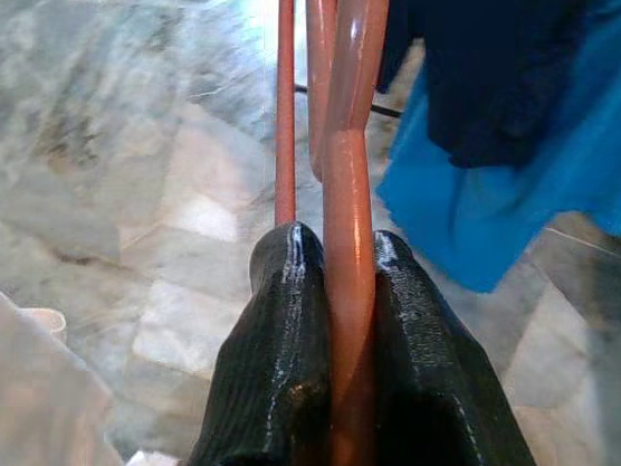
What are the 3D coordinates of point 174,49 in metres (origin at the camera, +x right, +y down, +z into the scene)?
(-0.378, -0.508, 1.264)

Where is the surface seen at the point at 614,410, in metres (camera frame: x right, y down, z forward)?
(0.550, 0.322, 0.830)

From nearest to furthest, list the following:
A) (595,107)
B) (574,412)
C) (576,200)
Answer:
(595,107) → (576,200) → (574,412)

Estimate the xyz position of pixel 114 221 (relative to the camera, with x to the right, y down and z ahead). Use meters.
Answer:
(-0.398, -0.022, 0.914)

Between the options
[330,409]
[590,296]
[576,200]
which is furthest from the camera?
[590,296]

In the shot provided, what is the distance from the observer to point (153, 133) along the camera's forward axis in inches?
41.96

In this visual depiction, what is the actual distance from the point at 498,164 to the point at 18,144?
980 millimetres

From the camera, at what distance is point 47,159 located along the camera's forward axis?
983 millimetres

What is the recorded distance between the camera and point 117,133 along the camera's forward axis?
3.450 feet

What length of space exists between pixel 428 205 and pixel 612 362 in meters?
0.460

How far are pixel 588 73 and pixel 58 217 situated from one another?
0.923 m

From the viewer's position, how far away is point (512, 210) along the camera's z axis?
2.308ft

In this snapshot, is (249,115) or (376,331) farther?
(249,115)

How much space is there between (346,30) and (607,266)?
111.4 centimetres

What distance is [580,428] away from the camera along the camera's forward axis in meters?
0.808

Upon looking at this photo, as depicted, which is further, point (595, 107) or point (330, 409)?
point (595, 107)

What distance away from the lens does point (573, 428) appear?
2.647ft

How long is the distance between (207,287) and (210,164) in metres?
0.311

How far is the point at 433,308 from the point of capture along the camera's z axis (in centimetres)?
6.4

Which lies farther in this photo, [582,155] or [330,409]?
[582,155]

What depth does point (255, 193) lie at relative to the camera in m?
0.996

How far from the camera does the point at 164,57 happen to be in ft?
4.063

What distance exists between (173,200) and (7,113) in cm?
47.2
